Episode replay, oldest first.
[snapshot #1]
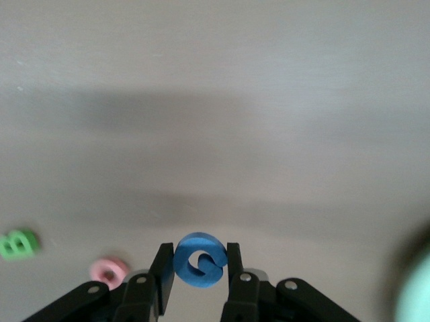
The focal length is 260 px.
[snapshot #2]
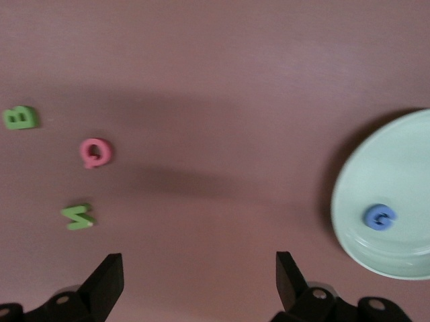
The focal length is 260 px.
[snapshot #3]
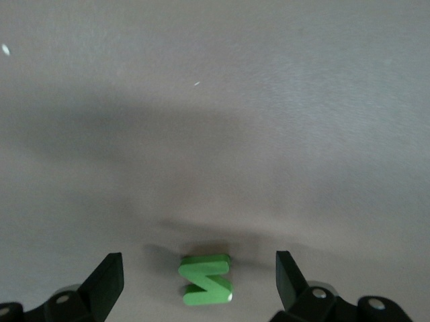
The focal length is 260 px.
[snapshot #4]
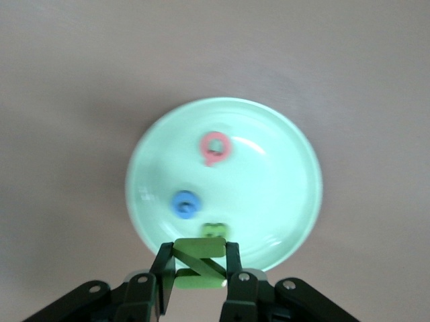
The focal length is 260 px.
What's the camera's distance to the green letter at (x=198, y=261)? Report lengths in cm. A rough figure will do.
About 14cm.
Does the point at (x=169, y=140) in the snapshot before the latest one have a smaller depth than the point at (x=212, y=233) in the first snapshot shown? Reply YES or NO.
YES.
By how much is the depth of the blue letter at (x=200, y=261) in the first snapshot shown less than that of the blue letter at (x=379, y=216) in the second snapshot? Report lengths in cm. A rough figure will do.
15cm.
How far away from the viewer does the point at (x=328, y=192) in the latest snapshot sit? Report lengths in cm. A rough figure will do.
About 29cm.
